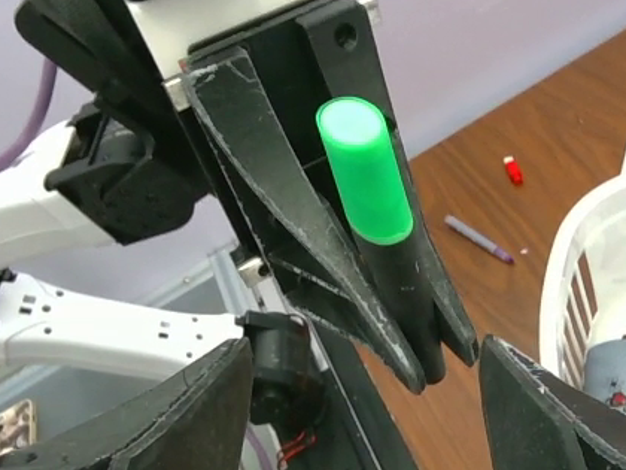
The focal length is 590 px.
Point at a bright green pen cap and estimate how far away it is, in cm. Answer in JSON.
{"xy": [353, 132], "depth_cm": 14.0}
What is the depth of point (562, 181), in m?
0.688
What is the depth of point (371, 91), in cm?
19.7
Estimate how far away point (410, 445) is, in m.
0.575
